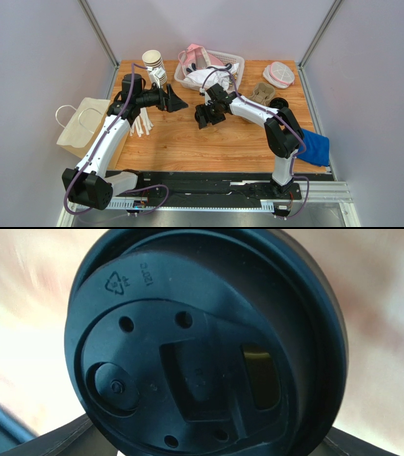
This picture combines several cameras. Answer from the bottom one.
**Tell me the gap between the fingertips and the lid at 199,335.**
7.4 cm

